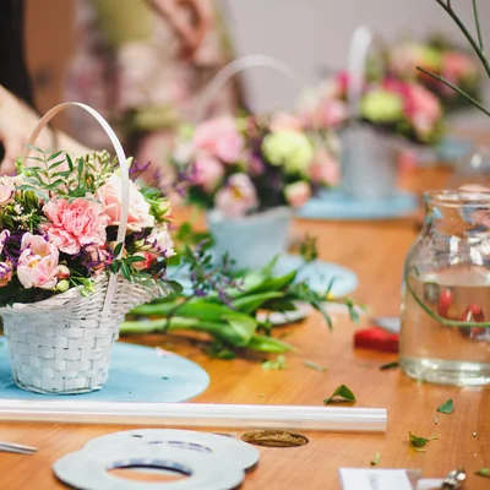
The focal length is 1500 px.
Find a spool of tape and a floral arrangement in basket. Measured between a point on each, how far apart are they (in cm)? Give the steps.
Spool of tape: pixel (180, 441), depth ≈ 141.3 cm
Floral arrangement in basket: pixel (59, 260), depth ≈ 150.7 cm
Offset across the image ≈ 20.6 cm
Depth offset = 150.7 - 141.3 = 9.4 cm
Total distance = √(offset across the image² + depth offset²) = √(20.6² + 9.4²) = 22.6 cm
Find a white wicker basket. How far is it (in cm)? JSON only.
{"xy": [72, 317], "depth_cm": 153.4}
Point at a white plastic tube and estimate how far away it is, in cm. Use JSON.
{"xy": [132, 413], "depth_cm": 148.5}
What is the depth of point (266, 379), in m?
1.672
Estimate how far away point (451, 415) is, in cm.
154.6
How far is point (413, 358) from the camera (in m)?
1.680
